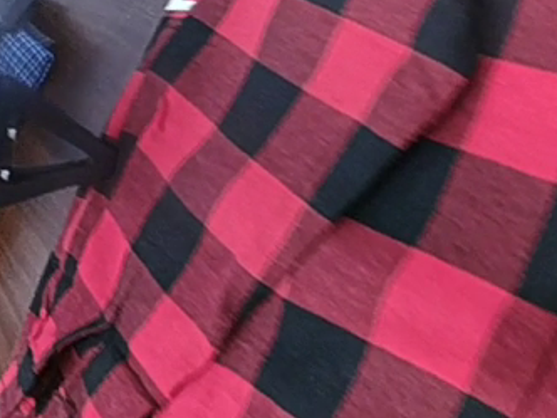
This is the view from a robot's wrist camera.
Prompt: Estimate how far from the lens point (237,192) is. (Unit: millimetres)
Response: Estimated at 243 mm.

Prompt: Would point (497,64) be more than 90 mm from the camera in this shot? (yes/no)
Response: Yes

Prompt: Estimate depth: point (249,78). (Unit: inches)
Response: The depth is 10.2 in.

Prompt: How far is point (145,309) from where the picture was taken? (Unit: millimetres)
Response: I'd say 262 mm.

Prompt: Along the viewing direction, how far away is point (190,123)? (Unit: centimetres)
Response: Its depth is about 27.4 cm.

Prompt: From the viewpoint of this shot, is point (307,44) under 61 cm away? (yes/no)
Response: Yes

